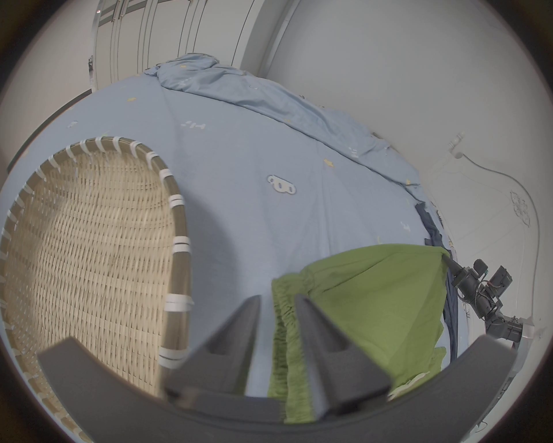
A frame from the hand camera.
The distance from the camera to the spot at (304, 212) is 22.7 cm.
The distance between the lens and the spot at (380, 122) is 108.2 cm.
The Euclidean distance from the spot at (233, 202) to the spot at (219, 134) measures 16.8 cm.
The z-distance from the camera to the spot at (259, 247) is 17.0 cm.
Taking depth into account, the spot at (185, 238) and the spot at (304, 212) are 18.1 cm apart.
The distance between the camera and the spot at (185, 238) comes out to 7.1 cm.
